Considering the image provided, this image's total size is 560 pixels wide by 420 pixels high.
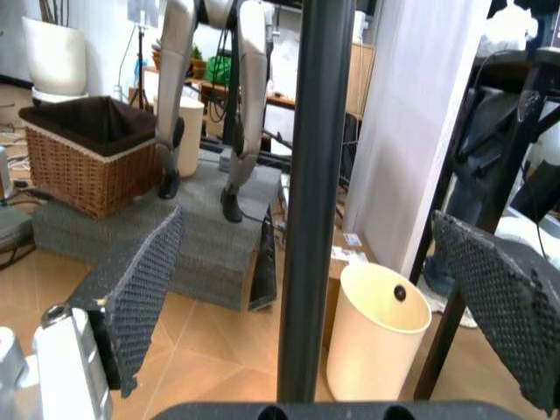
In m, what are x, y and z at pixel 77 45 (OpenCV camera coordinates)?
(-1.636, -1.000, 2.276)

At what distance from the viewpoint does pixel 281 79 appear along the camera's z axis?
95.33 inches

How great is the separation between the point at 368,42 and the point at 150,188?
5.999 ft

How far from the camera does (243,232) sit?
1.111 metres

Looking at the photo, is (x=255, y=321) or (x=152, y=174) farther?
(x=152, y=174)

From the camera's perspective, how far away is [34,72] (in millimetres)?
2204

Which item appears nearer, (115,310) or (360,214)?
(115,310)

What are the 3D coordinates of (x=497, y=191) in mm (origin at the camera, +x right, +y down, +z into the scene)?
(478, -31, 612)

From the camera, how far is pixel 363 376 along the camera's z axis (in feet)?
2.180

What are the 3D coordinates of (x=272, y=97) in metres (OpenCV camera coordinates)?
(-0.045, -0.664, 2.226)

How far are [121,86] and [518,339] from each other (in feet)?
10.041

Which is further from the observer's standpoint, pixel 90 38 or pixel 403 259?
pixel 90 38

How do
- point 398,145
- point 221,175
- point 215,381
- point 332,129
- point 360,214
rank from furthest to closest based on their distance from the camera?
1. point 221,175
2. point 360,214
3. point 398,145
4. point 215,381
5. point 332,129

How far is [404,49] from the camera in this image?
91.4 cm

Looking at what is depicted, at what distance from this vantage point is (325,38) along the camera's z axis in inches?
9.02

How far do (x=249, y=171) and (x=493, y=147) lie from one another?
74.5cm

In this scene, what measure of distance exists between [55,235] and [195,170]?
0.687 m

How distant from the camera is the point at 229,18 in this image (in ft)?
3.295

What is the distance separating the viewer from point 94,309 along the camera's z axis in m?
0.067

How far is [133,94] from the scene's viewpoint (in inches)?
93.17

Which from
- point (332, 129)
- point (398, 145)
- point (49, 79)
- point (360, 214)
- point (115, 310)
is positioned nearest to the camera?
point (115, 310)

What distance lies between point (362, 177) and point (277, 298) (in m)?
0.497

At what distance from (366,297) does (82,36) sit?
270.8 cm
